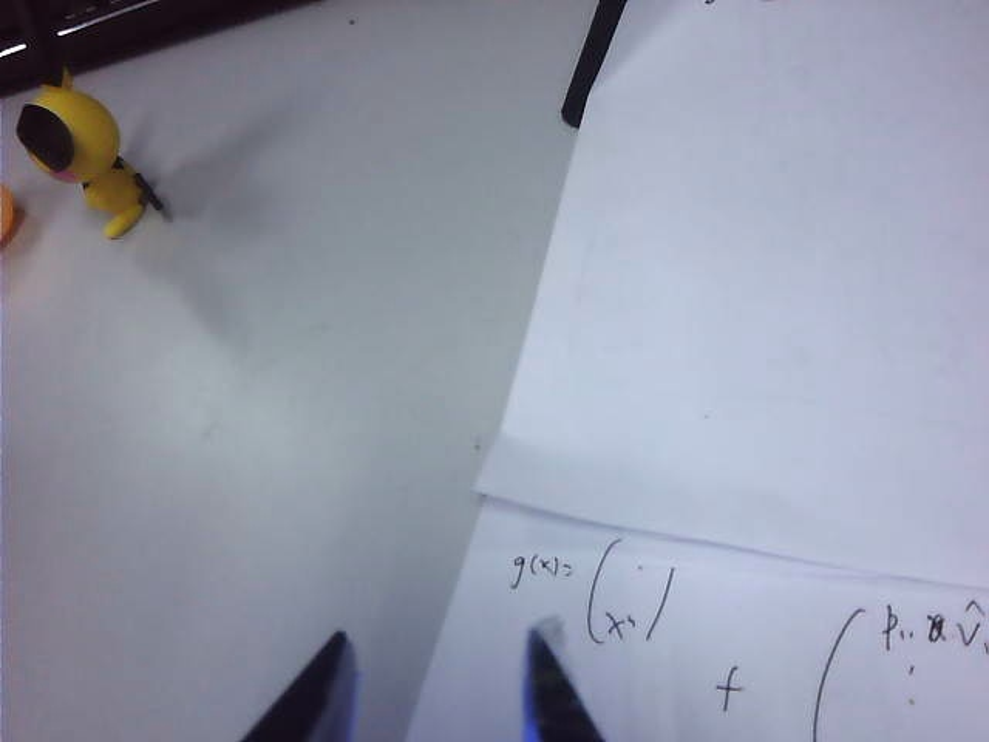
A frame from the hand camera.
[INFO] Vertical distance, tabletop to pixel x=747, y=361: 0.0 inches.
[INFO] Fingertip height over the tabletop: 2.3 inches.
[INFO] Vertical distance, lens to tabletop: 6.0 inches.
